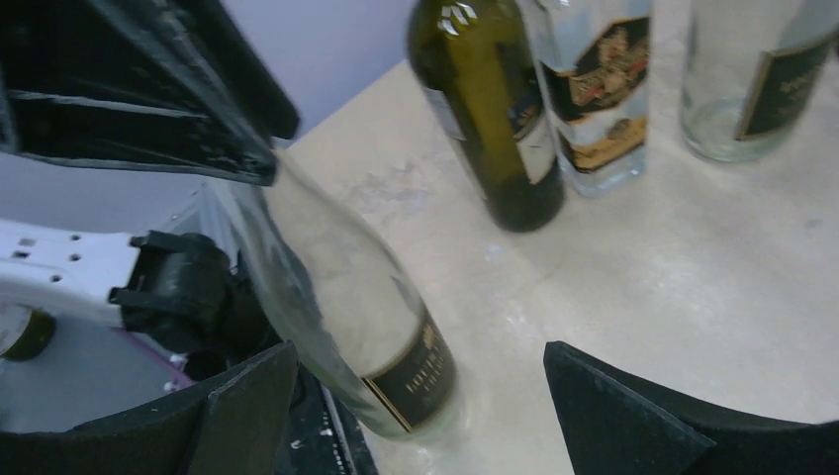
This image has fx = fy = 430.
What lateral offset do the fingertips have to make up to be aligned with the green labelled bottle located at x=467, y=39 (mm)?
Roughly 27 millimeters to the right for the green labelled bottle located at x=467, y=39.
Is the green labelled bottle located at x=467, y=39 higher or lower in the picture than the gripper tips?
The green labelled bottle located at x=467, y=39 is higher in the picture.
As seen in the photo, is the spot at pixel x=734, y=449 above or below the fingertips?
The spot at pixel x=734, y=449 appears below the fingertips in the photo.
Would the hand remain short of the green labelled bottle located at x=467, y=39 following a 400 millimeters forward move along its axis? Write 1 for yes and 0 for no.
0
